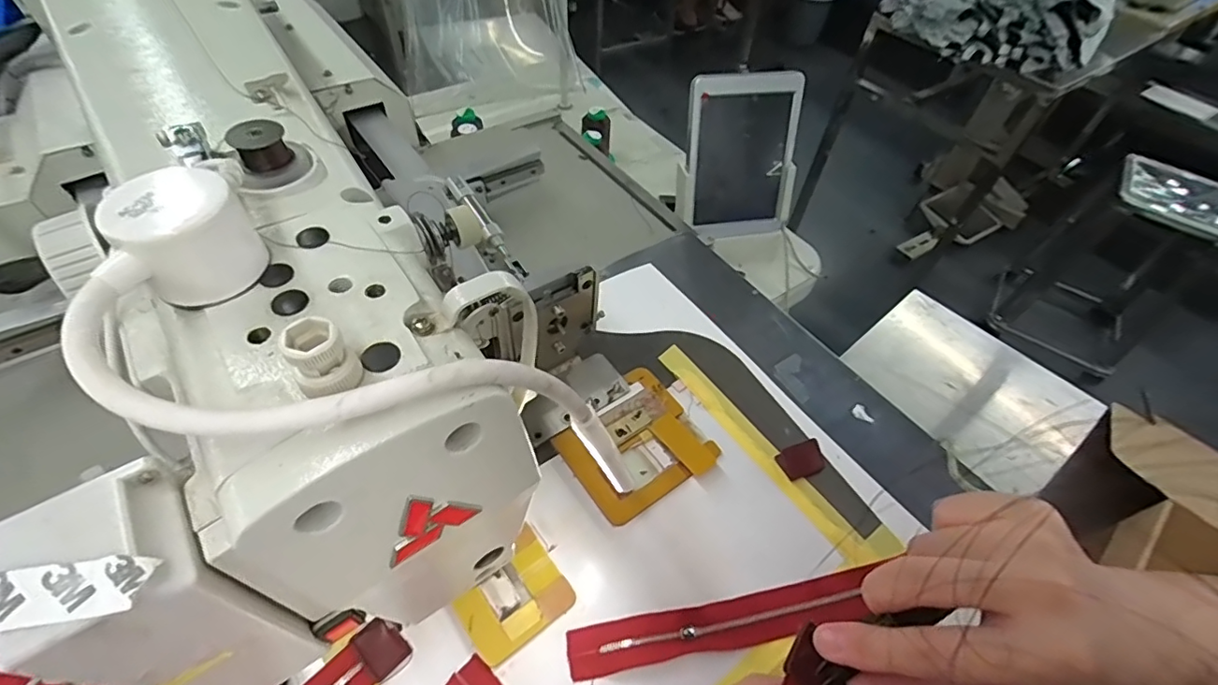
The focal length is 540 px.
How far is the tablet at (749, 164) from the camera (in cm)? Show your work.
Edge pixels: (748, 72), (729, 236)
Physical size ≈ 22.0 cm
Apparent size = √((748 − 729)² + (236 − 72)²) = 165 px
Distance from the camera = focal length × physical size ÷ apparent size = 540 × 22.0 ÷ 165 = 72.0 cm
